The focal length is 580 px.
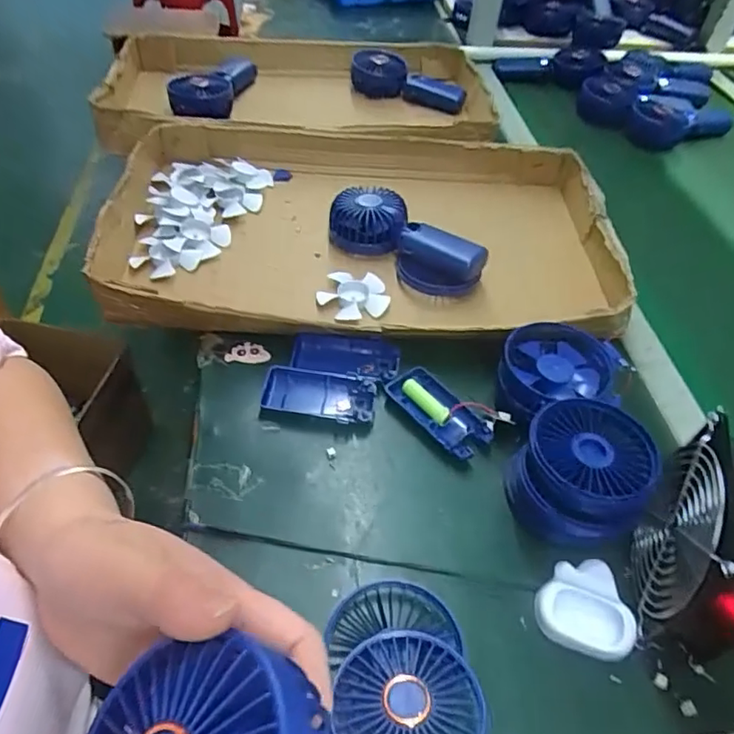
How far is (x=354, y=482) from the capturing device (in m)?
0.453

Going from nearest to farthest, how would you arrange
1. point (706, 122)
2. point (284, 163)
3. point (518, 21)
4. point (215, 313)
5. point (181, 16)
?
point (215, 313) < point (284, 163) < point (706, 122) < point (518, 21) < point (181, 16)

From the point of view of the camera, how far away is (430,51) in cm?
87.4

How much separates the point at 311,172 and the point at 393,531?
1.578 ft

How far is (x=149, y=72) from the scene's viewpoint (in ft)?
2.862

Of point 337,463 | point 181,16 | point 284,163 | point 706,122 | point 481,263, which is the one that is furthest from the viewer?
point 181,16

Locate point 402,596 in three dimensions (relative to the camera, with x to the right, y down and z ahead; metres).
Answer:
(0.024, 0.157, 0.399)

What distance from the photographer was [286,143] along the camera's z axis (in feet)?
2.345

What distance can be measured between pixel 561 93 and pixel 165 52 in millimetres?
632

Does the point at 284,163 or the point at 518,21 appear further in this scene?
the point at 518,21

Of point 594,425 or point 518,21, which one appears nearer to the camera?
point 594,425

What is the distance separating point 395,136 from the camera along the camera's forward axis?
2.367 ft

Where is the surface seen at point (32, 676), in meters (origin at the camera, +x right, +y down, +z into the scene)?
(-0.144, 0.133, 0.250)

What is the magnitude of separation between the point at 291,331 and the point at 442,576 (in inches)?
9.66

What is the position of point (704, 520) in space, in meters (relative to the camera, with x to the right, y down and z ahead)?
(0.205, 0.093, 0.353)

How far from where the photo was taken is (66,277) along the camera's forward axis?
1.903 m

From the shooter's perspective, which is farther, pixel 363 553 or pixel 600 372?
pixel 600 372

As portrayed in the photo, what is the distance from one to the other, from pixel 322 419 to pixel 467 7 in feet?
3.078

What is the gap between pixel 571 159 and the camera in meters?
0.724

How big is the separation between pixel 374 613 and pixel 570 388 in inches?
9.28

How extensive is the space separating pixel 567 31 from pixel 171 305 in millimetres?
916

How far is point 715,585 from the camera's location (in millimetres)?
326

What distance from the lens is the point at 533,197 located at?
0.727 meters
